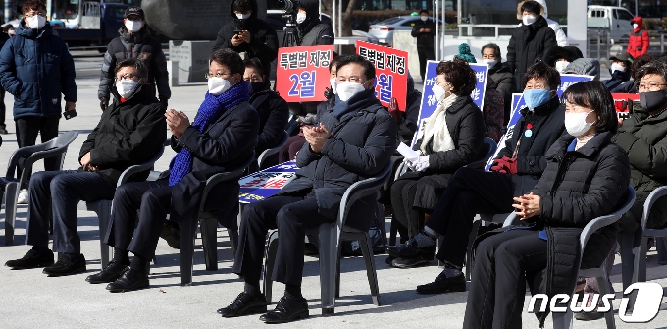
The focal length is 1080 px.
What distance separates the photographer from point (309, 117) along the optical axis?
30.3 ft

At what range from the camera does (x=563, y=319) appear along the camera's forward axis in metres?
5.00

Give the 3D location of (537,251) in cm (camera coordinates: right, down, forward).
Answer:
(97, 41, 514)

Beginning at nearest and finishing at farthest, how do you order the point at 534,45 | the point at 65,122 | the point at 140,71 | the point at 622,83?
the point at 140,71 < the point at 622,83 < the point at 534,45 < the point at 65,122

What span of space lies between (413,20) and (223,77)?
3440 centimetres

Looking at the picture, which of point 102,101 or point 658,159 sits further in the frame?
point 102,101

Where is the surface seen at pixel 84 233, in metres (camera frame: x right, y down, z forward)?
(-1.96, 0.54, 8.52)

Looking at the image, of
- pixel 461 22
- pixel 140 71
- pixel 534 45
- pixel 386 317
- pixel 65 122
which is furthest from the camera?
pixel 461 22

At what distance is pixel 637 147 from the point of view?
251 inches

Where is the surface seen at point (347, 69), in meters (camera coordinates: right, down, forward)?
(0.09, -0.57, 6.50)

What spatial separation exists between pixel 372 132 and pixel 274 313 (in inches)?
48.2

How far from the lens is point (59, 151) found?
8.15 meters

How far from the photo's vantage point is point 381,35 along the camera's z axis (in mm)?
37812

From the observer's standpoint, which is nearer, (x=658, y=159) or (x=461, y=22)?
(x=658, y=159)

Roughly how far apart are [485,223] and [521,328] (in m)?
1.81

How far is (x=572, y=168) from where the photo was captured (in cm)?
529

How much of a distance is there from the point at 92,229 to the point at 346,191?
10.8 ft

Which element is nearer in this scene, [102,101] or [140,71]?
[140,71]

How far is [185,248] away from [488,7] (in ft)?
46.8

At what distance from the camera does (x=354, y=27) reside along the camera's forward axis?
162ft

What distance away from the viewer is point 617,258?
761cm

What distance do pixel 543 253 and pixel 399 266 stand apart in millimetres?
2160

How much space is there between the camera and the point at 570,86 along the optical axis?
17.7 ft
